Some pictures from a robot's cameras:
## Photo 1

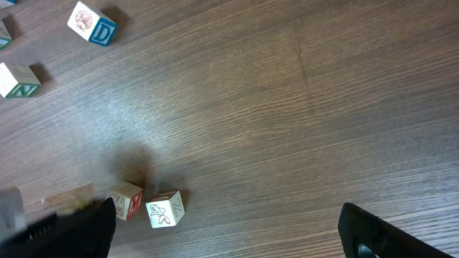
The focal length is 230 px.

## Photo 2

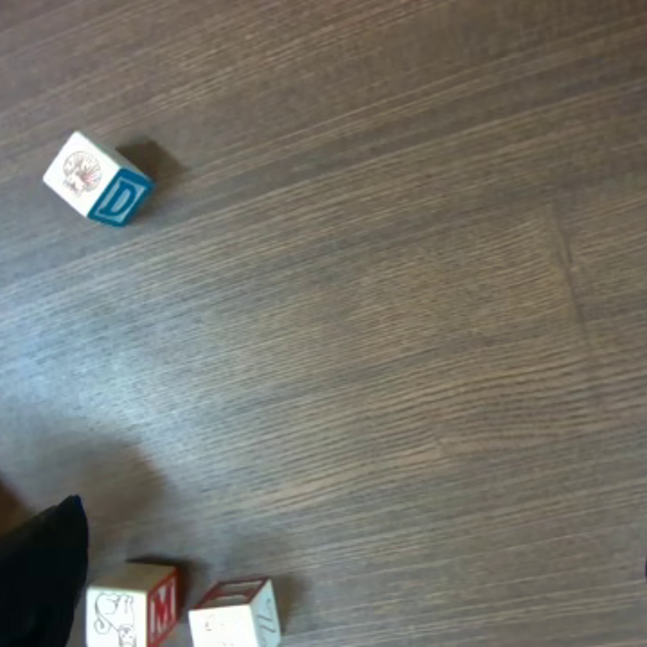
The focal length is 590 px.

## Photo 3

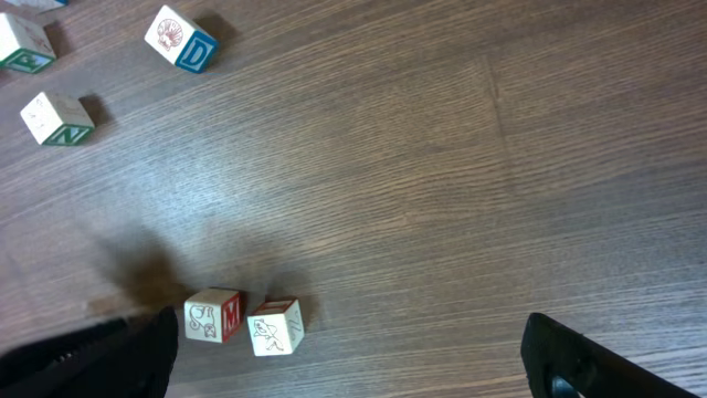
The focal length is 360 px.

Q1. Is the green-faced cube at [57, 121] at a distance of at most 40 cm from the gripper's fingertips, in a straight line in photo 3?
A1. yes

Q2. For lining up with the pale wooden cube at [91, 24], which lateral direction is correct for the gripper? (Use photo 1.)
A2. left

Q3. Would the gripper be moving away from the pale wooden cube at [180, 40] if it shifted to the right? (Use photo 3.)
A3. yes

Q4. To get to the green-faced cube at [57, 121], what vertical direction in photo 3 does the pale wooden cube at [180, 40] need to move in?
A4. down

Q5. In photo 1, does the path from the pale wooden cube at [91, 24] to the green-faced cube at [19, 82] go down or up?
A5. down

